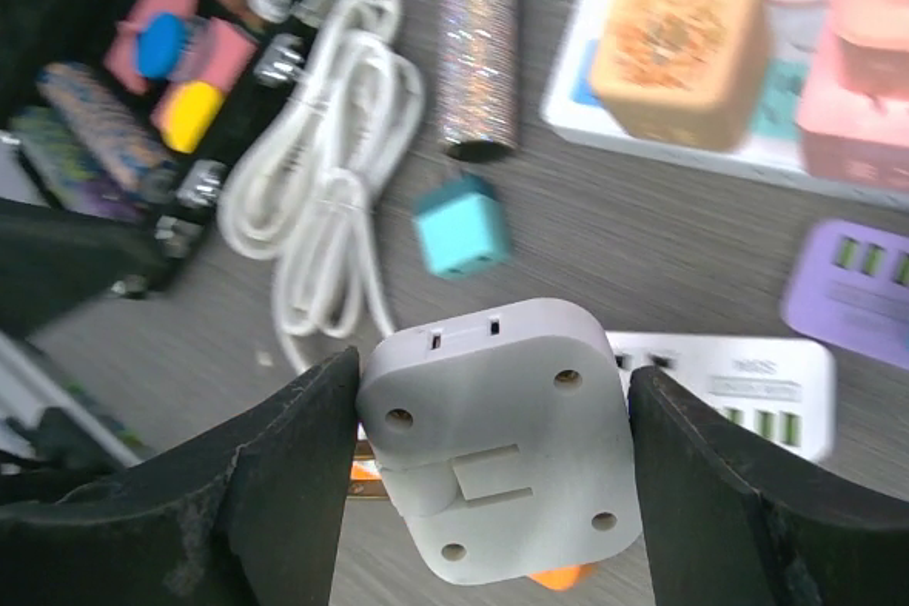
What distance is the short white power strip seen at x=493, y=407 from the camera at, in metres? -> 0.134 metres.
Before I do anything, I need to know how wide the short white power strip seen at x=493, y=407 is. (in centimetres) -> 5.4 centimetres.
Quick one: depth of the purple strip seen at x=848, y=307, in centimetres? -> 26.1 centimetres.
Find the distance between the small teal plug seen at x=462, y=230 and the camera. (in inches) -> 13.7 inches.
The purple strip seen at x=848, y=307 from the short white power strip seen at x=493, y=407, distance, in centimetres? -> 18.7 centimetres.
